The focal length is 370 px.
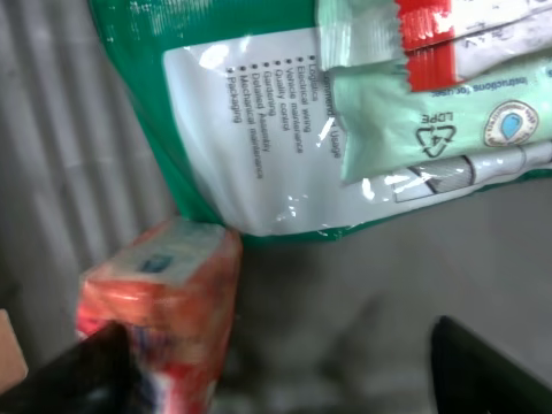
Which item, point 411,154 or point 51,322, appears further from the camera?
point 51,322

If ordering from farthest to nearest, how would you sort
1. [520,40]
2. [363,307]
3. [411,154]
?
1. [363,307]
2. [411,154]
3. [520,40]

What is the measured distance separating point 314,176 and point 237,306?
5.8 centimetres

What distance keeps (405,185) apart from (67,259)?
0.375 ft

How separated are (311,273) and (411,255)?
37 mm

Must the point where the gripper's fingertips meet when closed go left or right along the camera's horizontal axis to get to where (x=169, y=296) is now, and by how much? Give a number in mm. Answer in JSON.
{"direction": "left", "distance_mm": 24}

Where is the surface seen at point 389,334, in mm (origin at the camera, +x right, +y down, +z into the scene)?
(43, 49, 142)

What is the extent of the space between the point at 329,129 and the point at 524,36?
5.3cm

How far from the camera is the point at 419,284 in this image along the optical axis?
0.449 feet

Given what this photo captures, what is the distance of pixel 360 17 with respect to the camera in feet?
0.282

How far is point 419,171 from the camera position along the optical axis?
106 mm

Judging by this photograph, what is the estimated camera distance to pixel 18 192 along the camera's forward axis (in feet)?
0.401

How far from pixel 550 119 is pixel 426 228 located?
0.055 metres

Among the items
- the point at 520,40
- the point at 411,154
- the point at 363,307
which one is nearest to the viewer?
the point at 520,40

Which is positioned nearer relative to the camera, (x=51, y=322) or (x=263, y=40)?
(x=263, y=40)

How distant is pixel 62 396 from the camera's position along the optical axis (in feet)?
0.219

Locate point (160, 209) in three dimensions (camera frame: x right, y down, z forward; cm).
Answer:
(-3.9, 0.1, 12.6)

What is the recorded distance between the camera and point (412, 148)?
0.299 feet

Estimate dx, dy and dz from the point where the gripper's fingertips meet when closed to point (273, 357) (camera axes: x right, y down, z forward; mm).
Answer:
(-2, 24, 48)

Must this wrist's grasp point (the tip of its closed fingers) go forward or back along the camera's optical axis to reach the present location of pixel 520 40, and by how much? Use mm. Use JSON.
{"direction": "back", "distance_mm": 23}

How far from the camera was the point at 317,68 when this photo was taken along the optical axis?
0.351 feet

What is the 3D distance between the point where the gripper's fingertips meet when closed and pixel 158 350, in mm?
29

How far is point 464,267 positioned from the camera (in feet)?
0.444

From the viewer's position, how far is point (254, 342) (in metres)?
0.142

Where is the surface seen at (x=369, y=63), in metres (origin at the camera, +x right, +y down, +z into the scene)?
(0.023, -0.034, 0.089)

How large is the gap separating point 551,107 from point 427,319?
8.6 centimetres

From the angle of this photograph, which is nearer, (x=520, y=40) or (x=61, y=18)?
(x=520, y=40)
